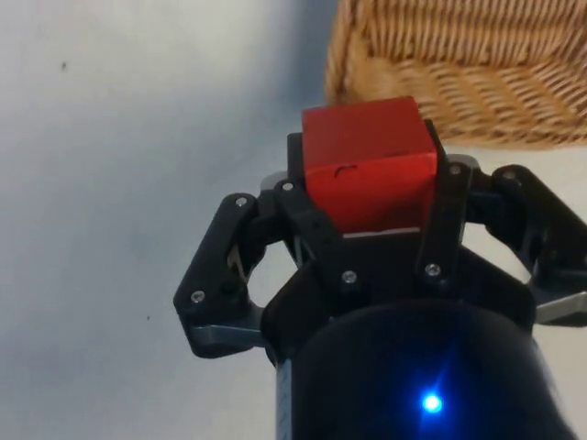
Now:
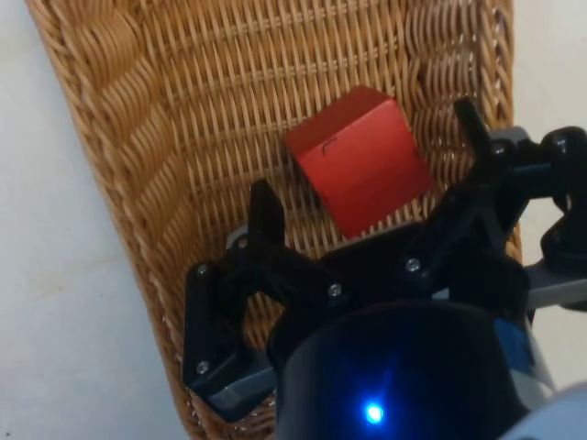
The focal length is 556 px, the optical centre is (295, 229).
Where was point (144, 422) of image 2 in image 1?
[225, 106]
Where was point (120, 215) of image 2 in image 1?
out of view
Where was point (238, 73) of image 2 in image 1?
out of view
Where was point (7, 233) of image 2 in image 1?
out of view
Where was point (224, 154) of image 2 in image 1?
out of view
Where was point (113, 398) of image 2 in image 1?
[206, 64]
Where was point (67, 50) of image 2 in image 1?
out of view
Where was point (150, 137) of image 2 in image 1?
out of view
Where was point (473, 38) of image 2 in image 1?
out of view
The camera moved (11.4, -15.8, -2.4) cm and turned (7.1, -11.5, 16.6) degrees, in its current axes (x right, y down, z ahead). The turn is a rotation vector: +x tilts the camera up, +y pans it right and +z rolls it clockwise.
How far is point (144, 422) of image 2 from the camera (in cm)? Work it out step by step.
Same point in image 1: (225, 106)
Lens distortion: small
With the camera's turn undone = (225, 106) rotated by (-7.1, 11.5, -16.6) degrees = (314, 185)
Disparity in y = 185 − 422 = -237 px
Pixels from centre = 185 − 229 = -44 px
Depth = (focal length × move down − pixels from centre × move ahead) / disparity = (556 × (-15.8) − (-44) × (-2.4)) / (-237) = (-8784.8 − 105.6) / (-237) = -8890.4 / (-237) = 37.5 cm
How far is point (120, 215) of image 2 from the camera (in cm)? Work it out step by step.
Same point in image 1: out of view, so can't triangulate
Depth ≈ 24.4 cm
